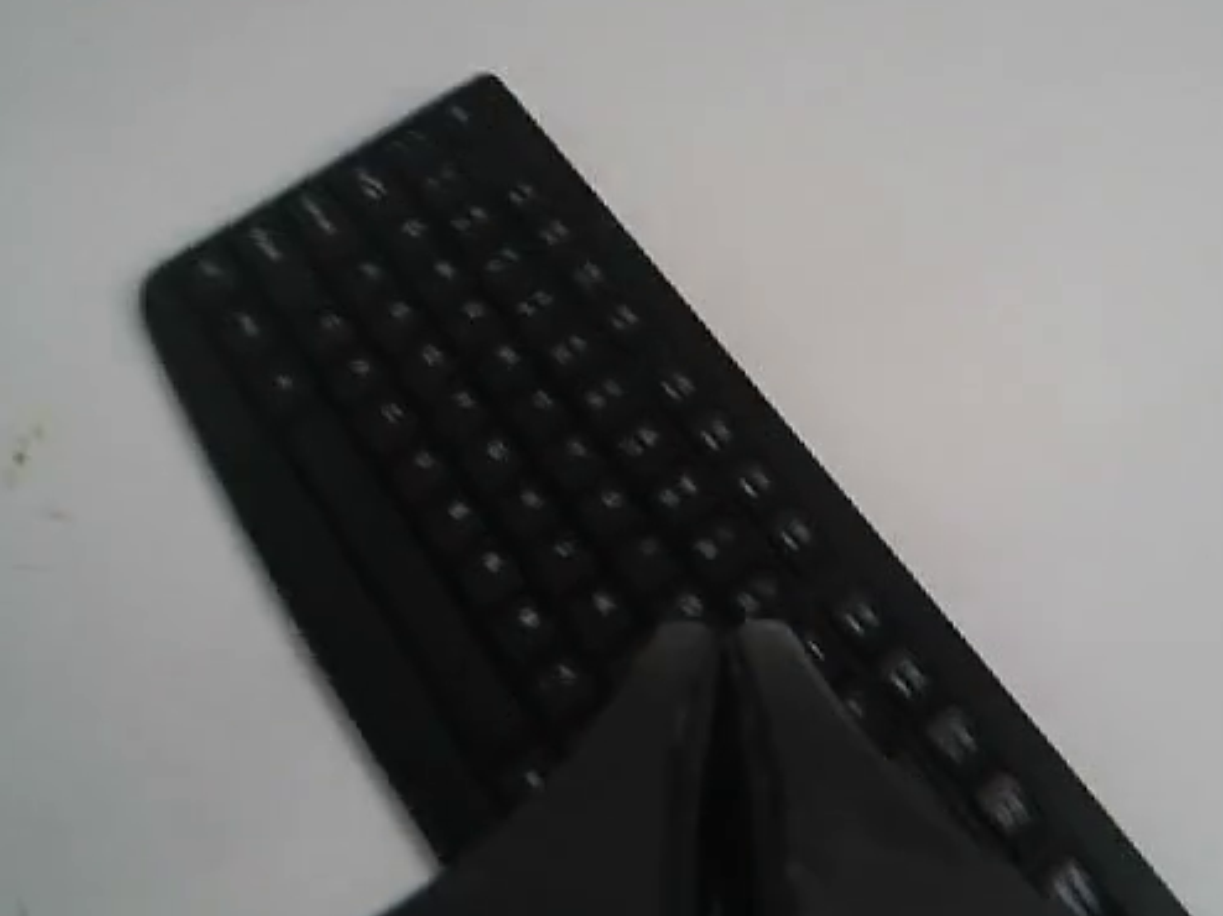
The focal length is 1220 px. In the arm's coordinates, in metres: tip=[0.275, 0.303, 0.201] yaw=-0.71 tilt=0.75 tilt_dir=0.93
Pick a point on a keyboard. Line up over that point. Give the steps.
Keyboard: at (493, 459)
Spot straight below the gripper: (742, 879)
Offset right in the image ≈ -0.072 m
Offset up in the image ≈ 0.112 m
Image right, in the arm's axes = (cos(yaw), sin(yaw)) = (cos(-0.71), sin(-0.71)) = (0.758, -0.652)
Image up, in the arm's axes = (-sin(yaw), cos(yaw)) = (0.652, 0.758)
Move = offset right × image right + offset up × image up = -0.072 × (0.758, -0.652) + 0.112 × (0.652, 0.758) = (0.018, 0.132) m
Goal = tip + move = (0.275, 0.303) + (0.018, 0.132) = (0.293, 0.435) m
Length of the move = √(0.018² + 0.132²) = 0.133 m
Already lined up (within 0.02 m)? 0.133 ≥ 0.02, so no
